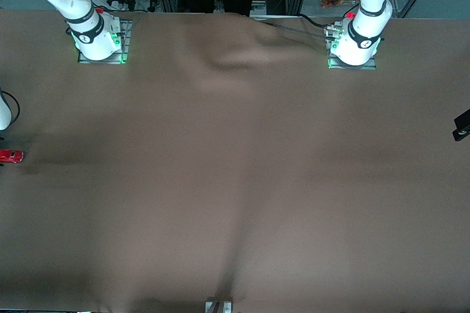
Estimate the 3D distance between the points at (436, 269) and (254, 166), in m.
0.68
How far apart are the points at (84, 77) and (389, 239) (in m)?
1.28
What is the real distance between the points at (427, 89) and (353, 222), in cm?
63.3
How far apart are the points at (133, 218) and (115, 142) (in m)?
0.30
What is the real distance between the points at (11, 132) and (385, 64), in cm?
147.6
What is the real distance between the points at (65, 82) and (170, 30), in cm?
47.7
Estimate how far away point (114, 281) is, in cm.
98.4
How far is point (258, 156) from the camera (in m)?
1.12
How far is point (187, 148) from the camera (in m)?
1.14
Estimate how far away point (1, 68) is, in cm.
124.6
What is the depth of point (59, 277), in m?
0.99
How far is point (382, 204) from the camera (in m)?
1.07
